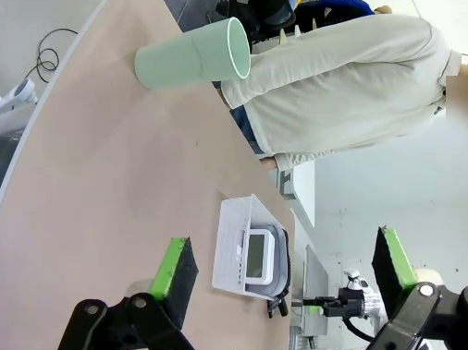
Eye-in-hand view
(1) Estimate the camera's range to the cup.
[A] 17.1 inches
[B] 59.7 inches
[C] 31.9 inches
Solution: A
(2) Need the cup's length.
[A] 6.9 inches
[B] 3.6 inches
Solution: A
